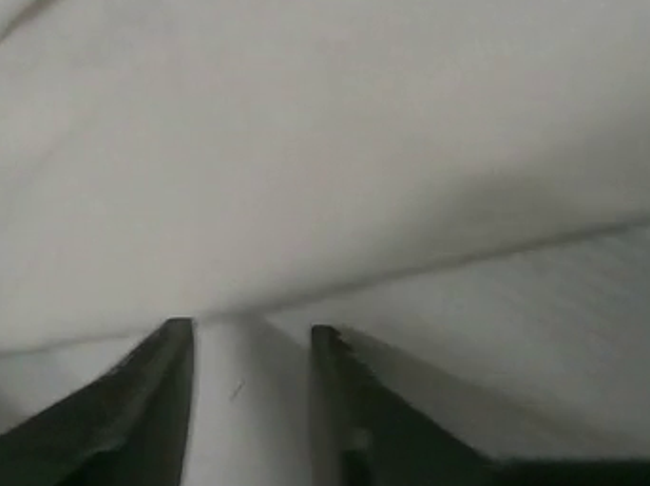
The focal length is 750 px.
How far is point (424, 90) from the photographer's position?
128mm

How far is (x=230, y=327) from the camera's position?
16.4 centimetres

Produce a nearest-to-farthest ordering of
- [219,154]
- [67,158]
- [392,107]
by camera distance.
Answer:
[392,107] → [219,154] → [67,158]

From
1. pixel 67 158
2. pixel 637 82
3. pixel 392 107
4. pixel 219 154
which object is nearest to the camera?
pixel 637 82

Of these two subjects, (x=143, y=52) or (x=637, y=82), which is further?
(x=143, y=52)

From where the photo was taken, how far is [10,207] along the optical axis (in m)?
0.21

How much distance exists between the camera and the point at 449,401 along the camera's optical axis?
13.5cm

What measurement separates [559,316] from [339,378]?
0.04m

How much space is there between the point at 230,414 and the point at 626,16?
0.11 m

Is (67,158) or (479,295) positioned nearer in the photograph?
(479,295)

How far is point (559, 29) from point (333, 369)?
62 millimetres

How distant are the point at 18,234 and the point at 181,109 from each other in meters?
0.08

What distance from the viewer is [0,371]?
0.23m

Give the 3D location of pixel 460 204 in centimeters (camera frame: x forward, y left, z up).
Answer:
(12.7, -2.3, 0.6)

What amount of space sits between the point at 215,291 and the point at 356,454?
8.6 cm

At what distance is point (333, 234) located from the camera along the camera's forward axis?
144mm

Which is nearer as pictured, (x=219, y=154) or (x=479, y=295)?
(x=479, y=295)

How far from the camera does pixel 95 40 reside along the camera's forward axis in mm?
175

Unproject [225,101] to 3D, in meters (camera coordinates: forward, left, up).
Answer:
(0.154, 0.021, 0.029)

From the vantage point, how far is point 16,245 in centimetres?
21.0

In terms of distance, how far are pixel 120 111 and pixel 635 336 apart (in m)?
0.12

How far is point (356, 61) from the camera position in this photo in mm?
135

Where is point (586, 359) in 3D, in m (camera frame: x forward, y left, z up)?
(0.119, -0.041, -0.019)
